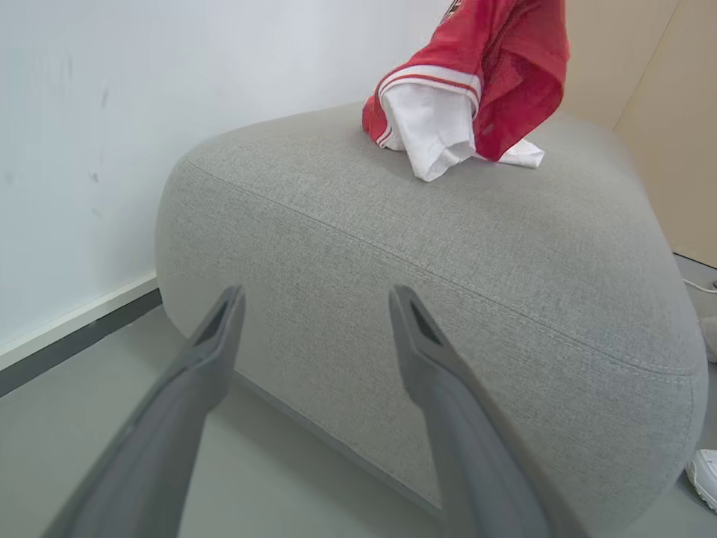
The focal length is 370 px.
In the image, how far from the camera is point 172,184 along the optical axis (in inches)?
14.79

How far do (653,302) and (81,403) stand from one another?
639 millimetres

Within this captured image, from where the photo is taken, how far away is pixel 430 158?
0.358 metres

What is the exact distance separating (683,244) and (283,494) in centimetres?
153.6

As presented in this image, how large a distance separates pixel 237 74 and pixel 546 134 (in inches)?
20.20

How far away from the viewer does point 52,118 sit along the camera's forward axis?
363 mm

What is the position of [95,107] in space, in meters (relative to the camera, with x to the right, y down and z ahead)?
(-0.311, -0.193, 0.399)

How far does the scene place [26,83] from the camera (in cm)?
33.0

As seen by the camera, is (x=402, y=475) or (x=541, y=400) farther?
(x=402, y=475)

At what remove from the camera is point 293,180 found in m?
0.348

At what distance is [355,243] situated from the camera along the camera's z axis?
12.40 inches

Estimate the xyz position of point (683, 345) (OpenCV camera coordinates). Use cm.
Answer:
(24.1, 5.7, 28.7)

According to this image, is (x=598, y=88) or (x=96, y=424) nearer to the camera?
(x=96, y=424)

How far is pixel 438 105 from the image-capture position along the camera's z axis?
1.169ft

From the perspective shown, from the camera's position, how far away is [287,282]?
0.332 metres

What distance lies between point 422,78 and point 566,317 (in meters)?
0.242

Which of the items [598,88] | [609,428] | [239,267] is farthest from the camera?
[598,88]

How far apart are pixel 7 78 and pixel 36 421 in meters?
0.402

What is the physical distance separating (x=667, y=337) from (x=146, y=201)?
60.5 centimetres

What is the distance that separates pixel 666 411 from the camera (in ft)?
0.881

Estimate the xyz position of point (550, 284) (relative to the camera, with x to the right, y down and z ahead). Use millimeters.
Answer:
(147, 12, 299)

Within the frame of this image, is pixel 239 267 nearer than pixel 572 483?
No

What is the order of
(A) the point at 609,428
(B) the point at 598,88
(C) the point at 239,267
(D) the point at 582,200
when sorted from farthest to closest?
(B) the point at 598,88 → (D) the point at 582,200 → (C) the point at 239,267 → (A) the point at 609,428
